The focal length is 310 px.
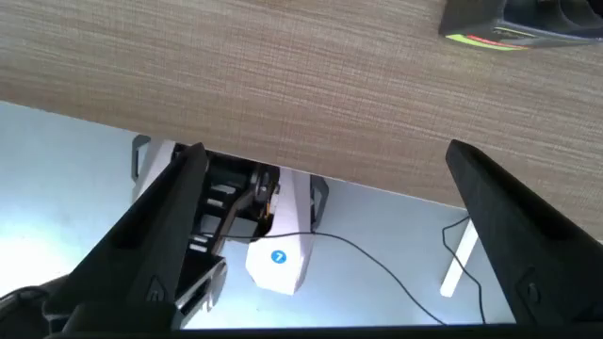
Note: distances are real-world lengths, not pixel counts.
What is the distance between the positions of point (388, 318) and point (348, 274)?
0.265 m

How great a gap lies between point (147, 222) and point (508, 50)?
0.280 m

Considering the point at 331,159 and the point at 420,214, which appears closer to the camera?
the point at 331,159

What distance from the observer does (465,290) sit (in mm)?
1150

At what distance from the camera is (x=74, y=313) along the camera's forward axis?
0.198 ft

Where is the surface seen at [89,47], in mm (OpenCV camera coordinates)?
(-193, -111, 280)

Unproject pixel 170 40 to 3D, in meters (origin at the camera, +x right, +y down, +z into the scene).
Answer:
(-0.115, -0.113, 0.270)

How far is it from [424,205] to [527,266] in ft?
3.469

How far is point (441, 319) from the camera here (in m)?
1.201

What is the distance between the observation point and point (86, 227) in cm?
123.5

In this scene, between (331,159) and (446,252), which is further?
(446,252)

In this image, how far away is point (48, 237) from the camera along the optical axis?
49.88 inches

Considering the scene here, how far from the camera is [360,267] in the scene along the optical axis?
1.160 metres

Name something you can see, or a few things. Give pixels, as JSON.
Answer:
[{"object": "dark box", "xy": [523, 23]}]

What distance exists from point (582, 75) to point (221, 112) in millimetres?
299

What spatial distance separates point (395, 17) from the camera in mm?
244

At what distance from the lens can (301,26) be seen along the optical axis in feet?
0.834

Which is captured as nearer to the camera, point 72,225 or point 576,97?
point 576,97
